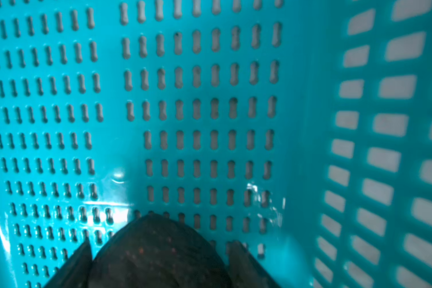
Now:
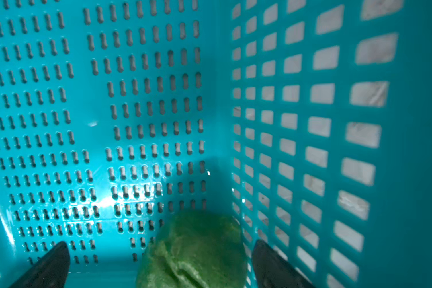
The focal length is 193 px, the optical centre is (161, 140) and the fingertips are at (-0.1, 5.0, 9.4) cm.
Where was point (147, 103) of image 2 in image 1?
[194, 162]
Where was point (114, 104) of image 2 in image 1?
[151, 158]
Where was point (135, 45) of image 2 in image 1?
[185, 87]
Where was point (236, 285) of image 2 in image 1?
out of view
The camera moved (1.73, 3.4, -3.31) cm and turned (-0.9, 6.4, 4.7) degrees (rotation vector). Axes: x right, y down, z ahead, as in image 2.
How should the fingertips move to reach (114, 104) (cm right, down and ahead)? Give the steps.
Same point in image 1: (151, 158)
Lens distortion: small
Without the rotation = (151, 158) rotated by (0.9, -6.4, -4.7) degrees = (131, 157)
Parallax in y = 157 - 104 = 53 px
Pixels from centre = 157 - 140 = 17 px
Depth = (focal length · move down - pixels from centre · move ahead) / parallax = (193 · 3.4 - 17 · (-3.31)) / 53 = (656.2 - (-56.27)) / 53 = 712.47 / 53 = 13.4 cm
Right of the camera = (x - centre x) · depth / focal length = (114 - 161) · 13.4 / 193 = -3.3 cm
Down from the camera = (y - centre y) · depth / focal length = (104 - 140) · 13.4 / 193 = -2.5 cm
Offset = (right, down, depth) - fingertips = (-3.3, -2.5, 13.4) - (-0.1, 5.0, 9.4) = (-3.2, -7.5, 4.0) cm
Between the fingers? no
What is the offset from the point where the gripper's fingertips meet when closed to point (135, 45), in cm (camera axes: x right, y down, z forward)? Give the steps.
Same point in image 1: (185, 87)
Lens distortion: small
Without the rotation = (185, 87) rotated by (0.9, -6.4, -4.7) degrees = (159, 83)
Parallax in y = 83 - 45 = 38 px
Pixels from centre = 83 - 140 = -57 px
Depth = (focal length · move down - pixels from centre · move ahead) / parallax = (193 · 3.4 - (-57) · (-3.31)) / 38 = (656.2 - 188.67) / 38 = 467.53 / 38 = 12.3 cm
Right of the camera ≈ -1.7 cm
Down from the camera ≈ -5.7 cm
Offset = (right, down, depth) - fingertips = (-1.7, -5.7, 12.3) - (-0.1, 5.0, 9.4) = (-1.6, -10.7, 2.9) cm
Between the fingers? no
